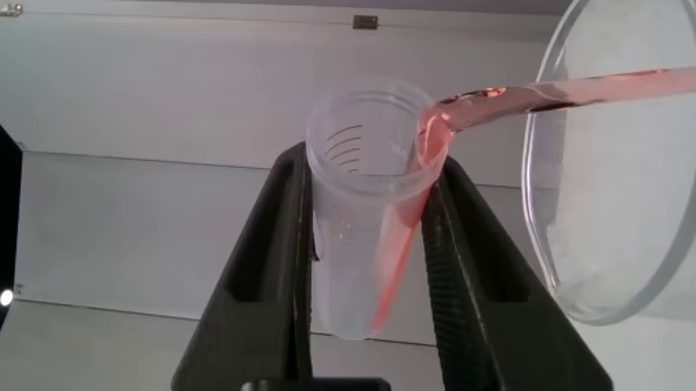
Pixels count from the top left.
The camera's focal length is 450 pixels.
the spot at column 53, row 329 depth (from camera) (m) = 1.170
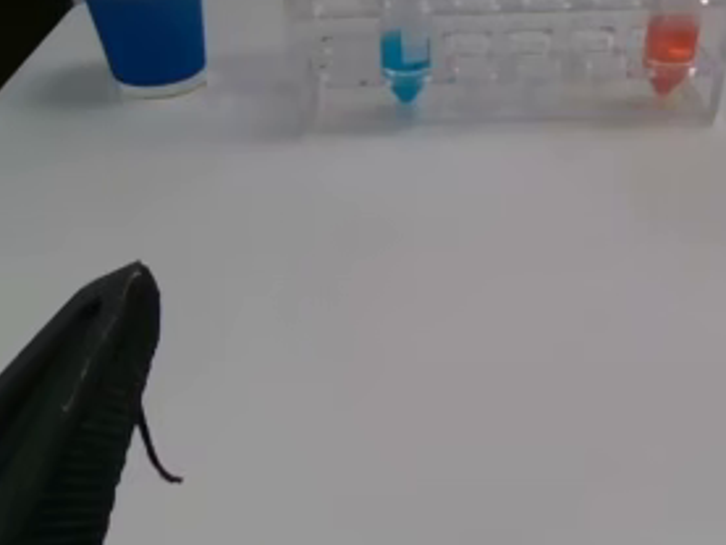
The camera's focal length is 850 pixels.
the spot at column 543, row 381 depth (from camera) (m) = 0.319
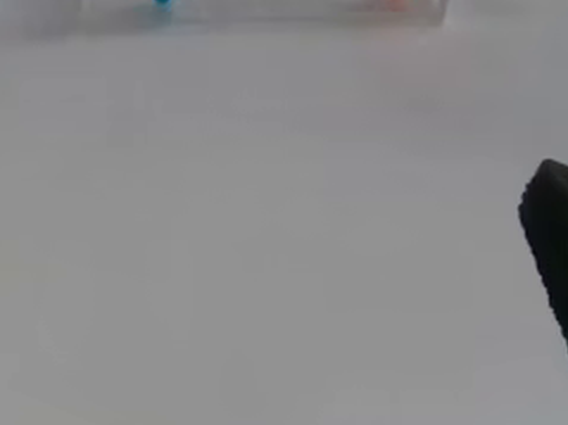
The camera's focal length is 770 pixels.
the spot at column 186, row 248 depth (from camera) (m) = 0.325
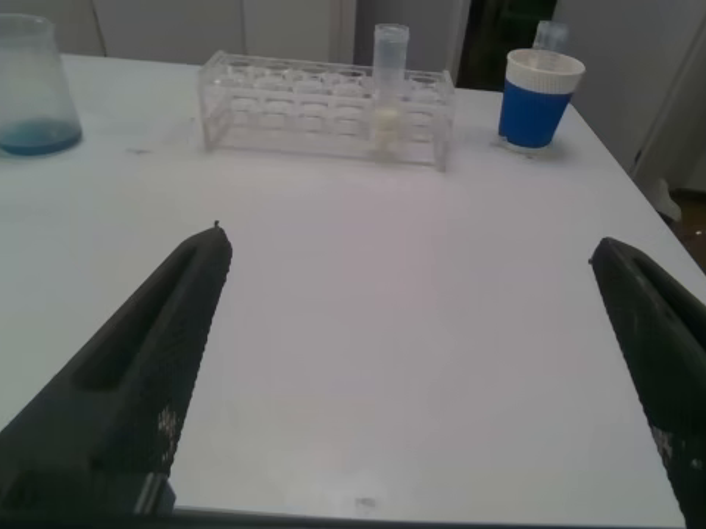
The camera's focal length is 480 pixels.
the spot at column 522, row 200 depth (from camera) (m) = 0.437
